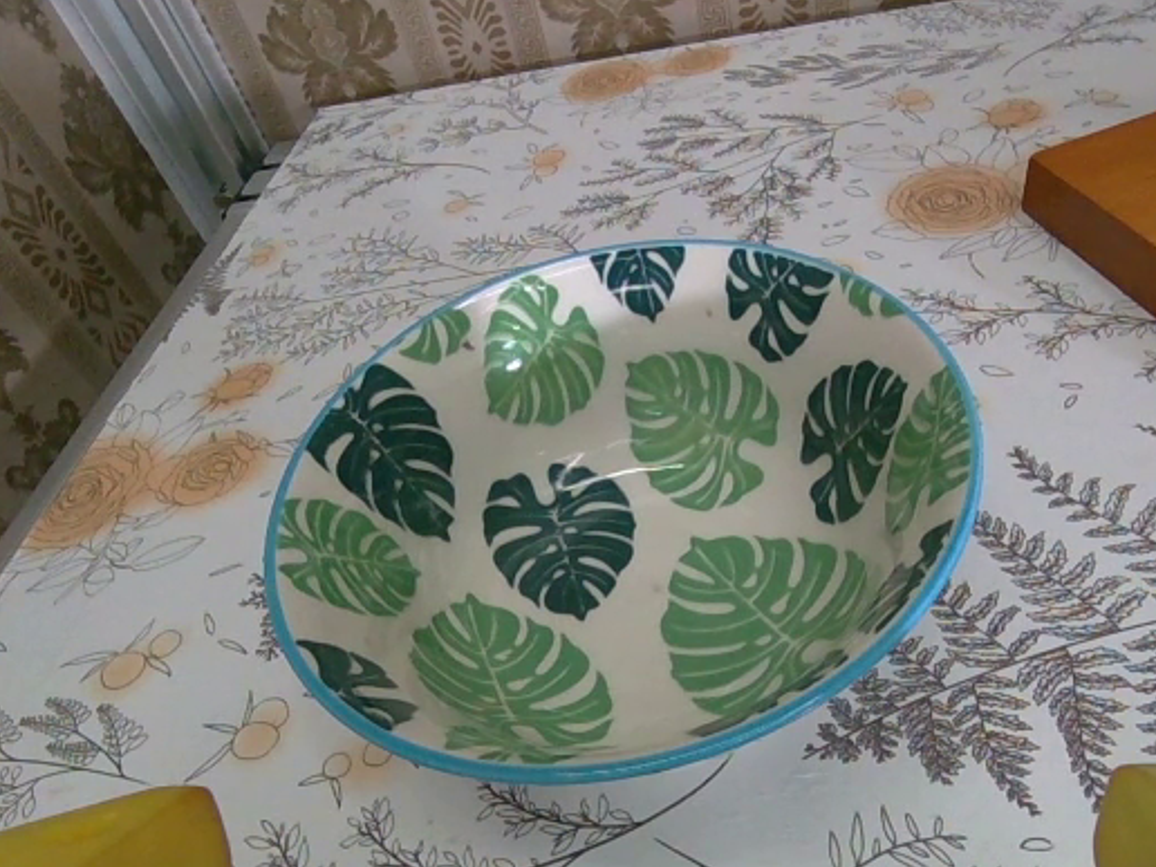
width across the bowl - 12 cm
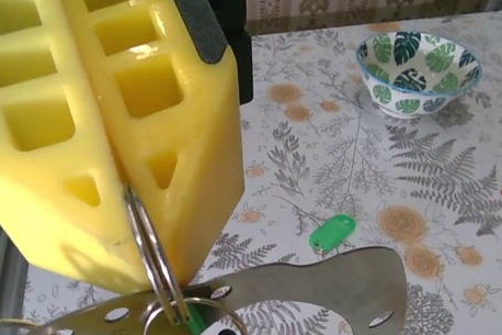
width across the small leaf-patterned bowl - 12 cm
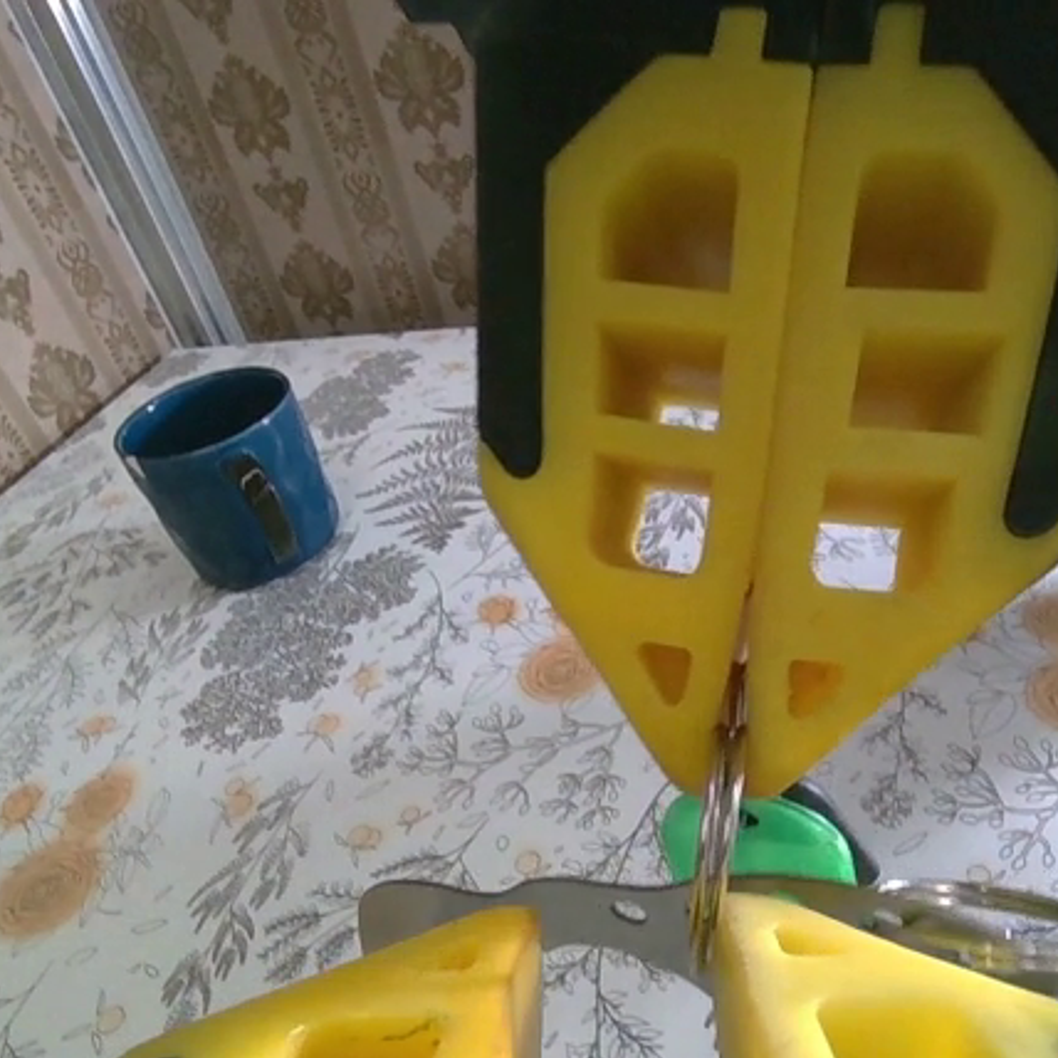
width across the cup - 8 cm
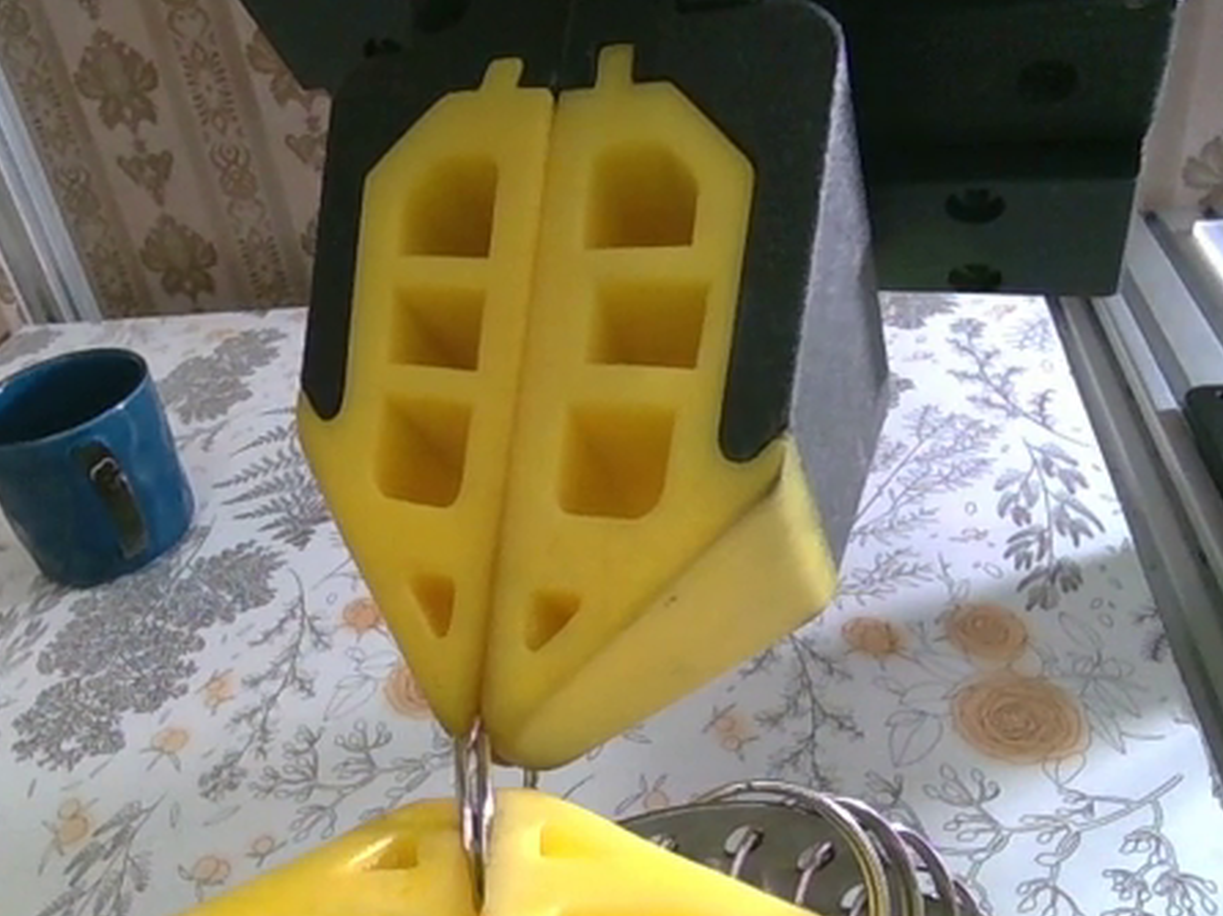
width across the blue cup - 8 cm
